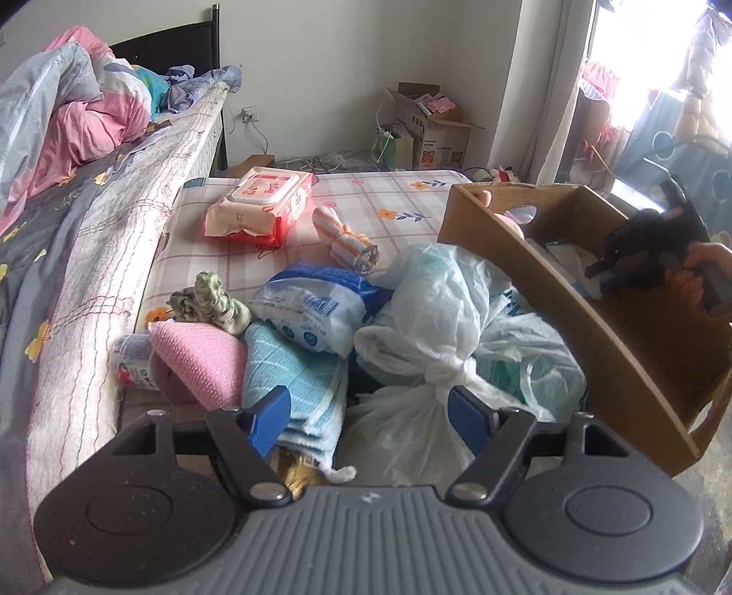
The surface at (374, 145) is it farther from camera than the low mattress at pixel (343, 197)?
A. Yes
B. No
A. Yes
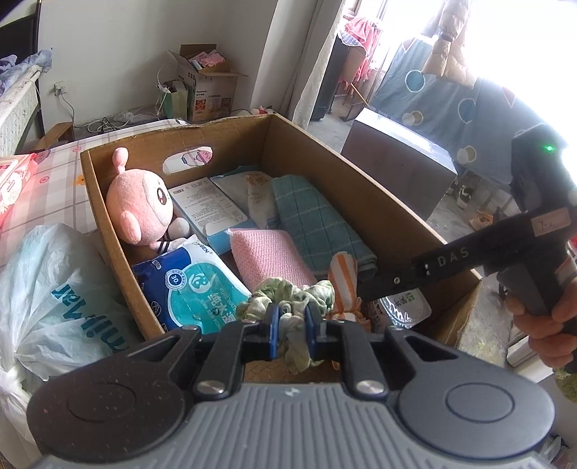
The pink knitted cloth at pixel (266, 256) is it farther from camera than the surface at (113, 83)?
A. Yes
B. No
B. No
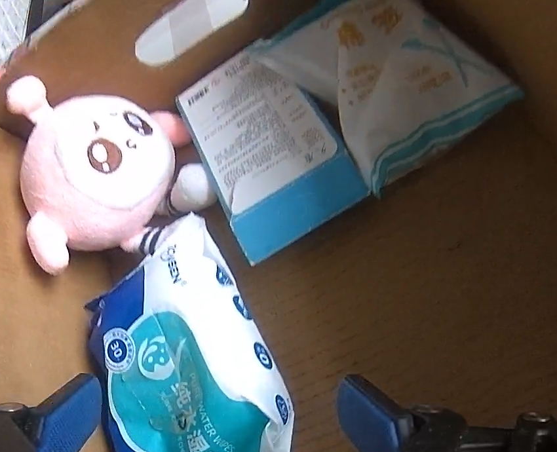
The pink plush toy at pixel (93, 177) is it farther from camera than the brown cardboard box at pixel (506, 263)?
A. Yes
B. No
A. Yes
